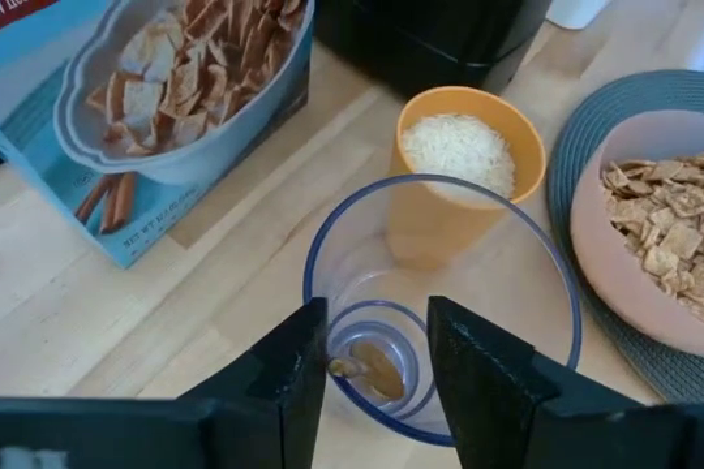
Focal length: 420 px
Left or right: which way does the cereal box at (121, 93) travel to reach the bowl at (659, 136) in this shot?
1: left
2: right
2
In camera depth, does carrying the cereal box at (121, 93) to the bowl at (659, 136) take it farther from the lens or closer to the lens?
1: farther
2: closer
1
